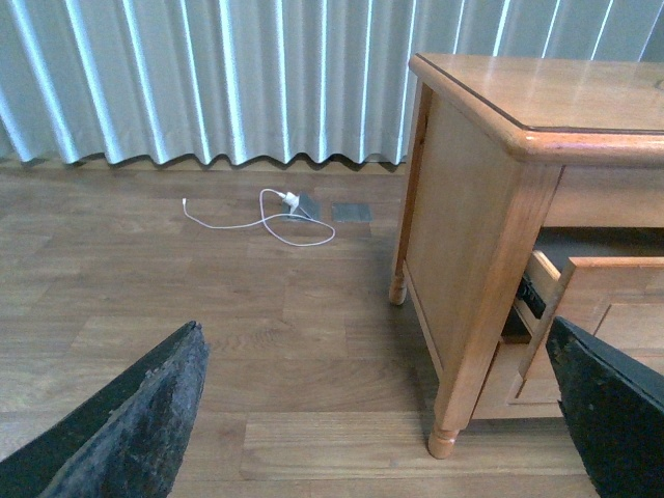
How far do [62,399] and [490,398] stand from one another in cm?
69.3

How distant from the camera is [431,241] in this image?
65.0 centimetres

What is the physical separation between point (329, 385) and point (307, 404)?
56 millimetres

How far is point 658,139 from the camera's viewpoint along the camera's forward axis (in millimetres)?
330

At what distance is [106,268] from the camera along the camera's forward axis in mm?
1011

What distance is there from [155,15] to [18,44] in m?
0.443

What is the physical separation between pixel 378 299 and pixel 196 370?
0.874 meters

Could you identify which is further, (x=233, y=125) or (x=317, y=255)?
(x=233, y=125)

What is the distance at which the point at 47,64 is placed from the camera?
1.317 metres

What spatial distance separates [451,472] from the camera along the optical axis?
2.005ft

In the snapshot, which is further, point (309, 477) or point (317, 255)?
point (317, 255)

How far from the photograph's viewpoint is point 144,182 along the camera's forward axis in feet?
4.616

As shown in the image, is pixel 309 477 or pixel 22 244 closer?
pixel 309 477

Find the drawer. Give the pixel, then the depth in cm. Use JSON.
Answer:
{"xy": [602, 302], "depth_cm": 33.9}

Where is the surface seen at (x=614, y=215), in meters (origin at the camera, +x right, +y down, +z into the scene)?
(0.264, -0.037, 0.381)

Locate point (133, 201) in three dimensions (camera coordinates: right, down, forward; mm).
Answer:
(-621, -166, 1292)

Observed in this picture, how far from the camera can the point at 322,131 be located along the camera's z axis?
58.08 inches

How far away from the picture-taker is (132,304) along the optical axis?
0.909 m
